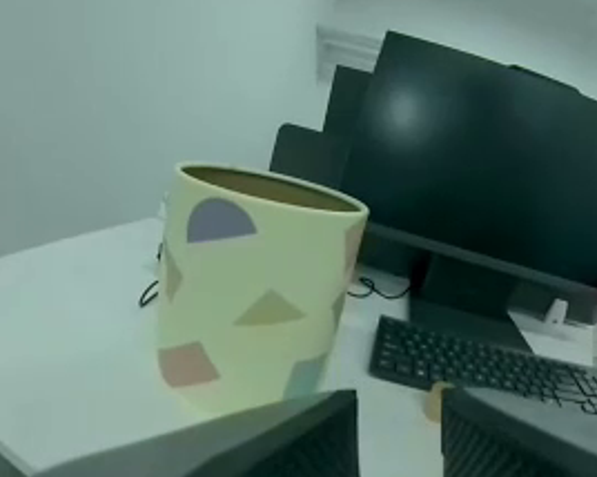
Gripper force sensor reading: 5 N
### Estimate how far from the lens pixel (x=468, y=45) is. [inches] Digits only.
99.6

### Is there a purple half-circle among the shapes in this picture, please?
Yes, there is.

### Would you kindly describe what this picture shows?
A pale yellow container decorated with colored shapes stands on a white desk near a dark monitor and a keyboard, with the gripper's dark fingers at the bottom edge.

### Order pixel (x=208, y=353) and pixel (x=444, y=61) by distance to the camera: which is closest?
pixel (x=208, y=353)

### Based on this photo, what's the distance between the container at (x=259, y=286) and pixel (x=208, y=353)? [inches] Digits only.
2.8

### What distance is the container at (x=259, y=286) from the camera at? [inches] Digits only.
9.5

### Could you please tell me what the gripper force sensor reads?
It reads 5 N.

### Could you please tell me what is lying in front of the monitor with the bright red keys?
That is a keyboard, but its keys are black rather than bright red.

